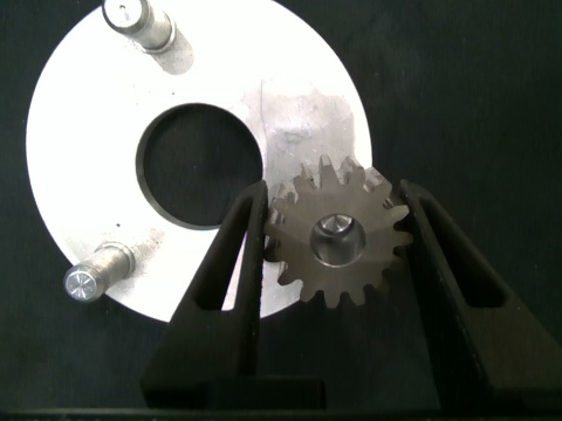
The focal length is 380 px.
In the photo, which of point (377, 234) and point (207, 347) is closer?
point (207, 347)

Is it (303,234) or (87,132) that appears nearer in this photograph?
(303,234)

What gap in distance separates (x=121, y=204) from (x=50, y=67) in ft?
0.193

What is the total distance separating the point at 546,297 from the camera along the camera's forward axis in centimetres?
16.6

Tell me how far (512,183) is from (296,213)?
0.109 meters

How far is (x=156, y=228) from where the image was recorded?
0.533 ft

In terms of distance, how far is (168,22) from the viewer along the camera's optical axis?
0.139 meters

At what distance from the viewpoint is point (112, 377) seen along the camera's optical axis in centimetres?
18.5

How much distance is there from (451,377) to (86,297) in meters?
0.125

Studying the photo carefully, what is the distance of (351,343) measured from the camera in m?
0.176

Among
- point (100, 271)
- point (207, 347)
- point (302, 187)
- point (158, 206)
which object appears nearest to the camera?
point (207, 347)

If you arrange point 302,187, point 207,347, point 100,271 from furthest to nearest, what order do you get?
point 100,271 > point 302,187 > point 207,347

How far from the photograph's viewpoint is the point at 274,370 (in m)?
0.181

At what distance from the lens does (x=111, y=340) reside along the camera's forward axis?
0.595ft

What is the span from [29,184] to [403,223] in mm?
156

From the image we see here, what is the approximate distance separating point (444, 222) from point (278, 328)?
0.104 m

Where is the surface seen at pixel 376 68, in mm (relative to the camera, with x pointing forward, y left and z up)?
(151, -38, 57)

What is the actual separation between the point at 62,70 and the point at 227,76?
0.064 meters

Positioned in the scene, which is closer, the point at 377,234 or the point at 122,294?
the point at 377,234

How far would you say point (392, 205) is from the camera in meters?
0.101

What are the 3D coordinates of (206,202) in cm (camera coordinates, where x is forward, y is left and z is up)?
(16.4, 3.2, 0.3)

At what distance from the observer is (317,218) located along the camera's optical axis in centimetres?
10.2

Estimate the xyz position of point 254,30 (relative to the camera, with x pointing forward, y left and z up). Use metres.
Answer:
(0.144, 0.010, 0.068)
